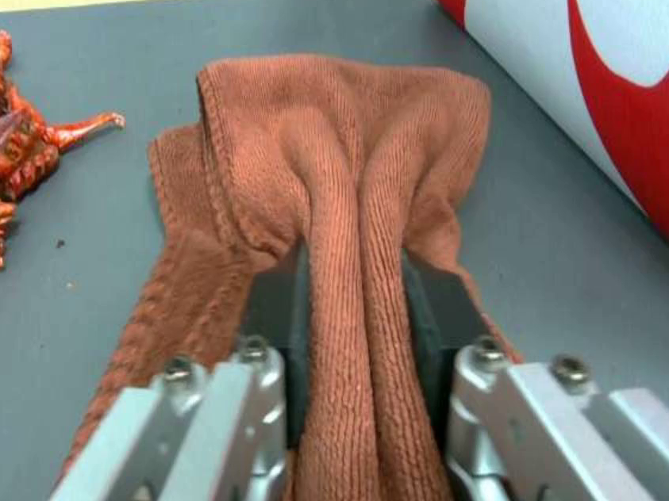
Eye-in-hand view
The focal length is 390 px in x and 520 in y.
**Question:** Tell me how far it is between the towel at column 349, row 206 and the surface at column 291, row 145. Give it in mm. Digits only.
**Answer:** 32

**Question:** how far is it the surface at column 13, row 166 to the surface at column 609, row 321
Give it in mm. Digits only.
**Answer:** 230

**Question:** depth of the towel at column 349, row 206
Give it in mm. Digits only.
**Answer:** 123

